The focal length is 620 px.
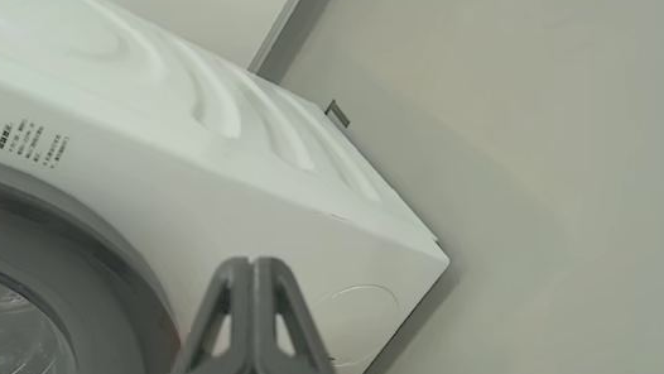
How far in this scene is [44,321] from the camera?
514 millimetres

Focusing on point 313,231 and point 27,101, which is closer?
point 27,101

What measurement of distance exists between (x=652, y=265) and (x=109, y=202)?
43.4 cm

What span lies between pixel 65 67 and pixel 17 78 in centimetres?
7.6

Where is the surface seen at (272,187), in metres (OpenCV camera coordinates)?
(-0.051, 0.000, 0.519)

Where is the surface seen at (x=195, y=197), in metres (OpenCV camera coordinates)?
(-0.109, 0.008, 0.486)

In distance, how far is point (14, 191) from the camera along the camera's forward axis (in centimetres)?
41.8

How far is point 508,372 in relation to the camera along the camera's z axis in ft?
1.92

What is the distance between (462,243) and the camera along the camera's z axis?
70.6cm

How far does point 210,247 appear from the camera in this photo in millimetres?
507

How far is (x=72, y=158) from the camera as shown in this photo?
44.1cm

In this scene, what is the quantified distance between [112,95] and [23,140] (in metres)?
0.10

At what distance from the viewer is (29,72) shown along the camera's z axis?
44.2 centimetres

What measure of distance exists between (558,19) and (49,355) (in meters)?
0.62

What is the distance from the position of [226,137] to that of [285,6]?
1.870 ft

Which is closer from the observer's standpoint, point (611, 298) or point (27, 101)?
point (27, 101)

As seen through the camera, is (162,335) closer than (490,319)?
Yes

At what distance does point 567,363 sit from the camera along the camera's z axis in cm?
54.4

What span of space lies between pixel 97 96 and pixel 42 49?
0.07m

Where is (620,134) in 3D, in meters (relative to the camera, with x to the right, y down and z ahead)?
(0.255, -0.044, 0.610)

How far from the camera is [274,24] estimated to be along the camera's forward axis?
1.08m
